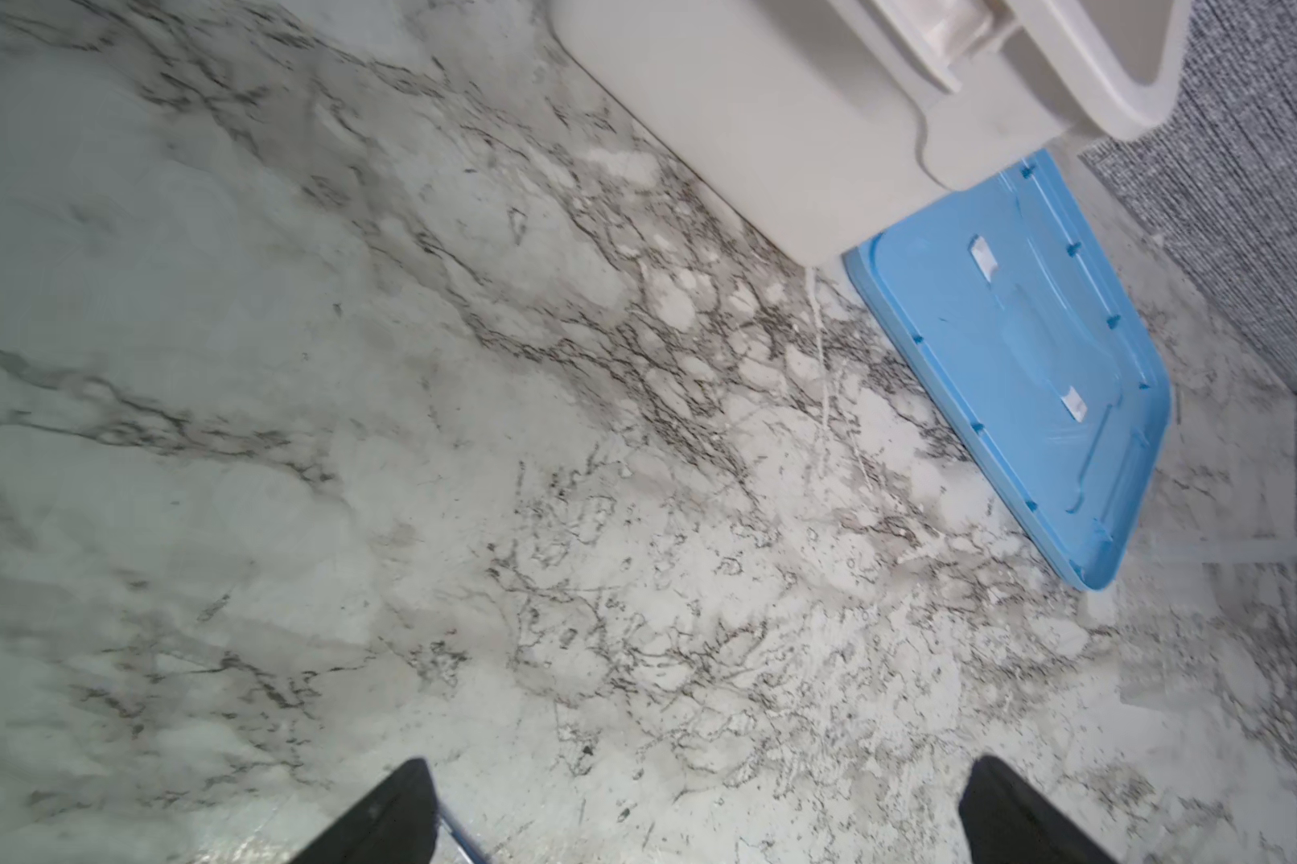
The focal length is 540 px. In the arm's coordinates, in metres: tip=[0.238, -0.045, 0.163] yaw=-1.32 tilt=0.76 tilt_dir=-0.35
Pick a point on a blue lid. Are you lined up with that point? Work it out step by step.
Blue lid: at (989, 285)
Going straight down, the gripper lands at: (518, 656)
Offset right in the image: about 0.330 m
Offset up in the image: about 0.227 m
Image right, in the arm's axes = (cos(yaw), sin(yaw)) = (cos(-1.32), sin(-1.32)) = (0.248, -0.969)
Image up, in the arm's axes = (-sin(yaw), cos(yaw)) = (0.969, 0.248)
Move = offset right * image right + offset up * image up = 0.330 * (0.248, -0.969) + 0.227 * (0.969, 0.248) = (0.302, -0.263) m
Goal = tip + move = (0.238, -0.045) + (0.302, -0.263) = (0.540, -0.308) m
Length of the move = sqrt(0.302^2 + (-0.263)^2) = 0.400 m
Lined up (within 0.02 m)? 0.400 >= 0.02, so no
